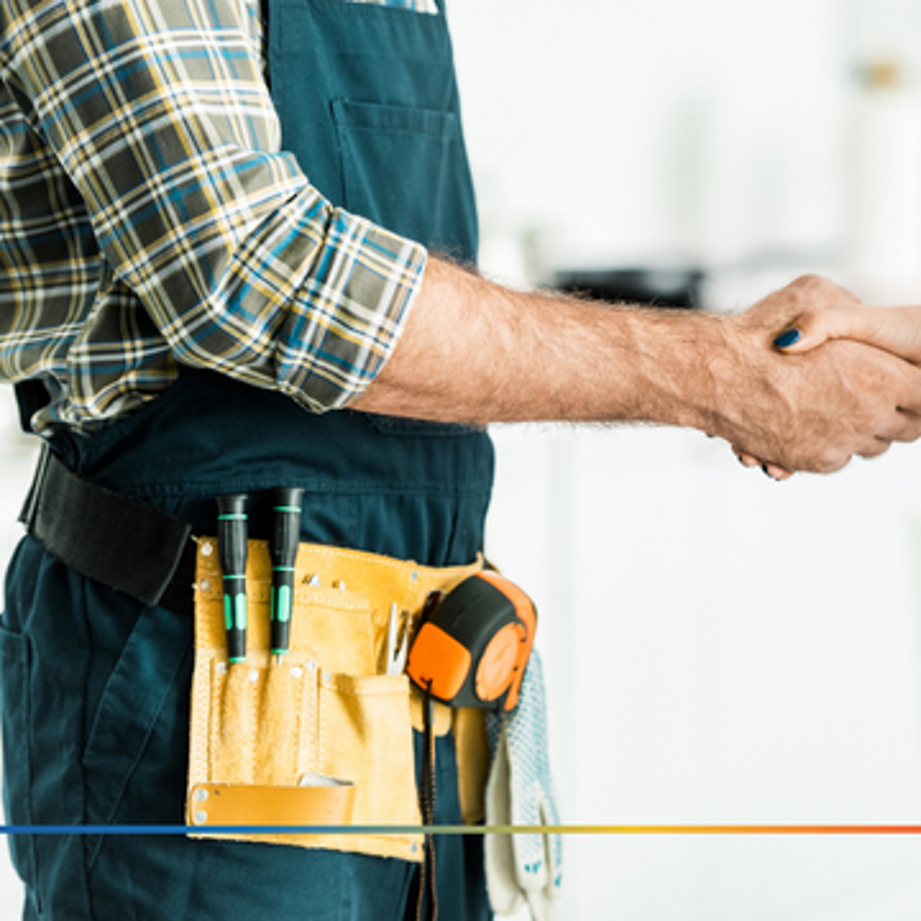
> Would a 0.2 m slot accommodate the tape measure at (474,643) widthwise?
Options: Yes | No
Yes
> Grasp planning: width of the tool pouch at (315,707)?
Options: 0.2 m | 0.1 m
0.2 m
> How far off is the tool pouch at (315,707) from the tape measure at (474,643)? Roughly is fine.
0.1 m
